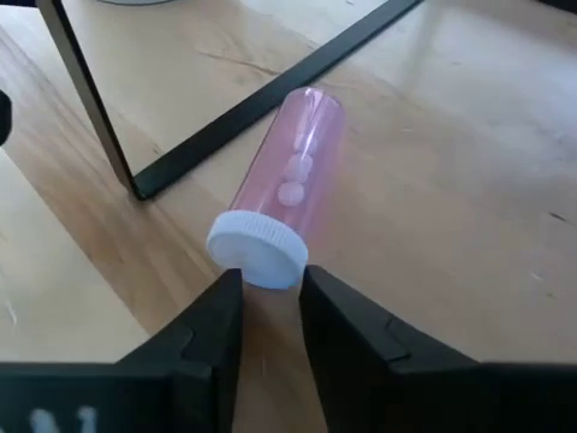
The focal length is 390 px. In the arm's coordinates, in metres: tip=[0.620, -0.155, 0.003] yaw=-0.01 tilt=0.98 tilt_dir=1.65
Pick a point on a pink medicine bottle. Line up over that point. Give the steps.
Pink medicine bottle: at (293, 156)
Going straight down, the gripper lands at: (273, 284)
Error right in the picture ~ 0.008 m
Error up in the picture ~ 0.030 m
Picture right, in the arm's axes = (cos(yaw), sin(yaw)) = (cos(-0.01), sin(-0.01)) = (1.000, -0.010)
Picture up, in the arm's axes = (-sin(yaw), cos(yaw)) = (0.010, 1.000)
Move = error right * picture right + error up * picture up = 0.008 * (1.000, -0.010) + 0.030 * (0.010, 1.000) = (0.008, 0.030) m
Target = tip + move = (0.620, -0.155) + (0.008, 0.030) = (0.628, -0.125) m
Length of the move = sqrt(0.008**2 + 0.030**2) = 0.031 m
Lined up before moving (within 0.02 m)? 0.031 >= 0.02, so no
